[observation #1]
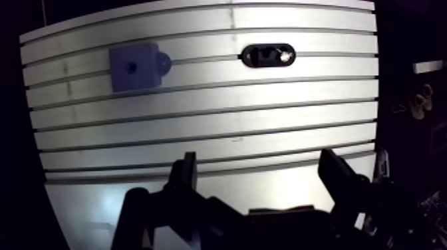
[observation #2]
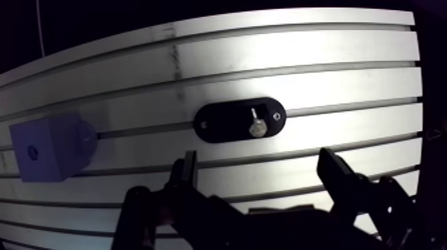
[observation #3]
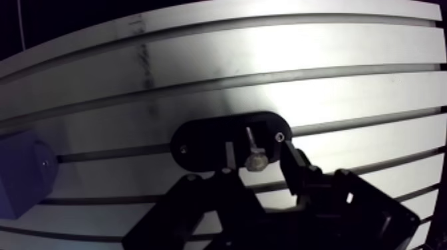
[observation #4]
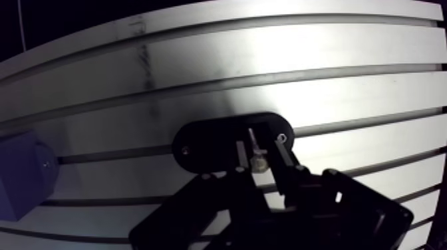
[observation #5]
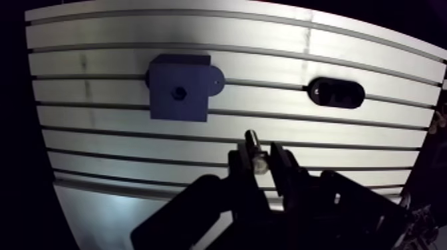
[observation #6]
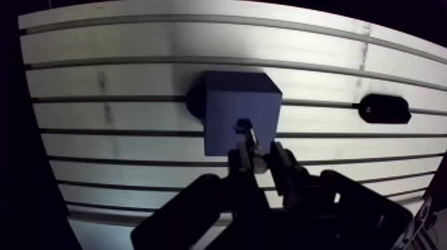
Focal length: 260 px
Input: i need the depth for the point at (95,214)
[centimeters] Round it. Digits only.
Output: 41
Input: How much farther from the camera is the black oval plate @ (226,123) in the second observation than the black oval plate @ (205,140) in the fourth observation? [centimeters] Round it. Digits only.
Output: 6
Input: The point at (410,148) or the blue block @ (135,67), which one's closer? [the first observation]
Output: blue block @ (135,67)
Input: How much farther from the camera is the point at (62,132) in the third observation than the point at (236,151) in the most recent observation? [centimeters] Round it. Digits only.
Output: 6
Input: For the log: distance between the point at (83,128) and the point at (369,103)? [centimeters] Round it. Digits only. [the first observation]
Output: 63
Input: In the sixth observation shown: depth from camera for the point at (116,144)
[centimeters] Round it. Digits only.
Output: 34
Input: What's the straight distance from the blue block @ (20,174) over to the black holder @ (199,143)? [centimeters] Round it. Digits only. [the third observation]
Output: 18
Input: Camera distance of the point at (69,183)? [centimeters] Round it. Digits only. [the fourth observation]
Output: 24
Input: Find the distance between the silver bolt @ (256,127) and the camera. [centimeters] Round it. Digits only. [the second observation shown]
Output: 24
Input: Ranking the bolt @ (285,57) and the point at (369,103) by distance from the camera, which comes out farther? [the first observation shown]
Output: point at (369,103)
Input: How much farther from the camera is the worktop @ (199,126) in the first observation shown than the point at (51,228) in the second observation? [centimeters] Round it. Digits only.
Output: 15
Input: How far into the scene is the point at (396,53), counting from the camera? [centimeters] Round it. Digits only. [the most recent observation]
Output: 29
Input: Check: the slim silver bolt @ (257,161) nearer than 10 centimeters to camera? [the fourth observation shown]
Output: nope
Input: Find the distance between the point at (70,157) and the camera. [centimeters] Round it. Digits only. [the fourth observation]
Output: 24
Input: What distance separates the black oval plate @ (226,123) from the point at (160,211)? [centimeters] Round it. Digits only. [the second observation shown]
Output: 17
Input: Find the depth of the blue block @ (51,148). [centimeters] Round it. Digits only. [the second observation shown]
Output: 24
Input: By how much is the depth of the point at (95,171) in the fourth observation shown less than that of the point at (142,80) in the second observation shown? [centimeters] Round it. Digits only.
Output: 6
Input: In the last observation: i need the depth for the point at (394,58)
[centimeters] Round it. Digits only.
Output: 30
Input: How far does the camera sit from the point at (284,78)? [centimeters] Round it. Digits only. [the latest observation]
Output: 31
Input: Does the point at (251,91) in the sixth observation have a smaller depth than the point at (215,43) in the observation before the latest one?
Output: yep
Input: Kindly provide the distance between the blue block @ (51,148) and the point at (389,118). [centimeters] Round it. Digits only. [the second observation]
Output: 41
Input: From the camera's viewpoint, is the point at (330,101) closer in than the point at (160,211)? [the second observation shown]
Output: nope
